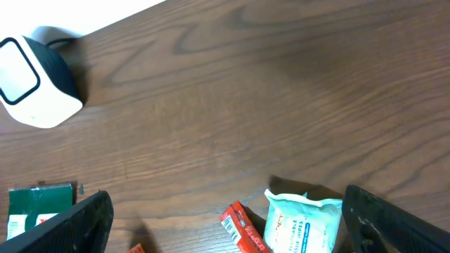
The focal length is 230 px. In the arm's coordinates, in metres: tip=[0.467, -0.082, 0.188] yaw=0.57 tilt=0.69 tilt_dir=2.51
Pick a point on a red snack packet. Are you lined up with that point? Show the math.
Red snack packet: at (233, 218)
Spot straight below the gripper: (268, 185)
Error right in the image ≈ -0.042 m
Error up in the image ≈ -0.040 m
Image right, in the arm's axes = (cos(yaw), sin(yaw)) = (cos(0.57), sin(0.57)) = (0.842, 0.540)
Image up, in the arm's axes = (-sin(yaw), cos(yaw)) = (-0.540, 0.842)
Move = error right · image right + error up · image up = -0.042 · (0.842, 0.540) + (-0.040) · (-0.540, 0.842) = (-0.014, -0.056) m
Target = tip + move = (0.467, -0.082) + (-0.014, -0.056) = (0.453, -0.138) m
Length of the move = √((-0.014)² + (-0.056)²) = 0.058 m
Lined up (within 0.02 m)? 0.058 ≥ 0.02, so no
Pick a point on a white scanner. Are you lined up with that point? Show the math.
White scanner: at (39, 98)
Spot straight below the gripper: (268, 185)
Error right in the image ≈ -0.317 m
Error up in the image ≈ 0.117 m
Image right, in the arm's axes = (cos(yaw), sin(yaw)) = (cos(0.57), sin(0.57)) = (0.842, 0.540)
Image up, in the arm's axes = (-sin(yaw), cos(yaw)) = (-0.540, 0.842)
Move = error right · image right + error up · image up = -0.317 · (0.842, 0.540) + 0.117 · (-0.540, 0.842) = (-0.330, -0.073) m
Target = tip + move = (0.467, -0.082) + (-0.330, -0.073) = (0.137, -0.155) m
Length of the move = √((-0.330)² + (-0.073)²) = 0.338 m
Lined up (within 0.02 m)? 0.338 ≥ 0.02, so no
